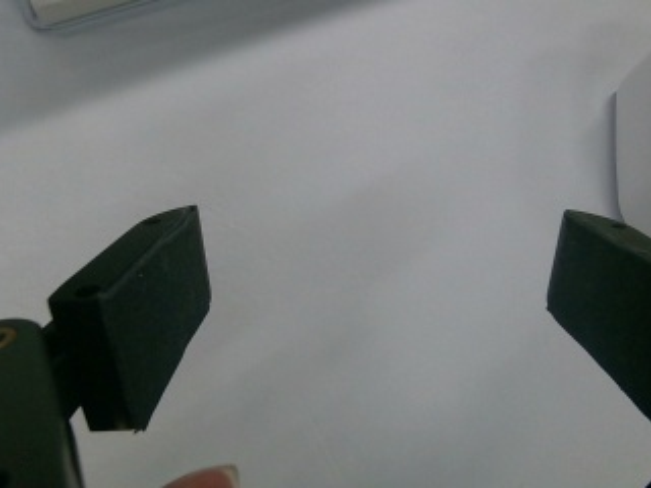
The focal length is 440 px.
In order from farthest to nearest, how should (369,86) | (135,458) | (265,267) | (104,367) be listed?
(369,86), (265,267), (135,458), (104,367)

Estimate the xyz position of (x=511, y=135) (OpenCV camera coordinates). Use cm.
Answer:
(9.9, -5.8, 22.8)

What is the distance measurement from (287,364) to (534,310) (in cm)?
11.2

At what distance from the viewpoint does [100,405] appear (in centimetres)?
7.6

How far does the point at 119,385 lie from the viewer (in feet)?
0.24

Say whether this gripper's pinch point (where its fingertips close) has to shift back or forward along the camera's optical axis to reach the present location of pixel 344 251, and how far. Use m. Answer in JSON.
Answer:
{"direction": "forward", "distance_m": 0.086}

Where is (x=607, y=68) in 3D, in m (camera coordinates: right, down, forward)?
(0.170, -0.106, 0.255)

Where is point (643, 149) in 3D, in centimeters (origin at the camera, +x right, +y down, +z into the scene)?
(15.2, -4.5, 20.2)

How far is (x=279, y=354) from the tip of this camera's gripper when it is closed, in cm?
8.7

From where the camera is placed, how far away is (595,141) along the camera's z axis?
23.4 centimetres

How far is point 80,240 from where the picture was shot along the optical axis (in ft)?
0.60

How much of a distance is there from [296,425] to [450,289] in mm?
86

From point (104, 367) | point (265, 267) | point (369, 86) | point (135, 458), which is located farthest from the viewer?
point (369, 86)

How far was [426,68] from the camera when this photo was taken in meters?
0.24

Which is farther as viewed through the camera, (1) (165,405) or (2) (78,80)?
(2) (78,80)

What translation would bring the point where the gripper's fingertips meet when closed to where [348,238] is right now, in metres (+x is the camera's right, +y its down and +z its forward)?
(0.000, 0.002, 0.088)

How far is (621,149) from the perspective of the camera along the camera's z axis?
221 millimetres

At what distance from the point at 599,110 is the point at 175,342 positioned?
0.848 feet

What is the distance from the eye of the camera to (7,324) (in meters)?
0.07

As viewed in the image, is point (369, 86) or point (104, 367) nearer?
point (104, 367)

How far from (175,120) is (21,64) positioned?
75mm

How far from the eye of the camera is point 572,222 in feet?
0.31

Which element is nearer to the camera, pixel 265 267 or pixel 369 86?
pixel 265 267

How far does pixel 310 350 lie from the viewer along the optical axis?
17.6 cm

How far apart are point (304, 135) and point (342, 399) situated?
121 mm

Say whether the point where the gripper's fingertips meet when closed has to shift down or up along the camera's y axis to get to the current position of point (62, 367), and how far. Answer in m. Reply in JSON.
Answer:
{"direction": "down", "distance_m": 0.024}

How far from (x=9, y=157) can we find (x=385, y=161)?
0.16m
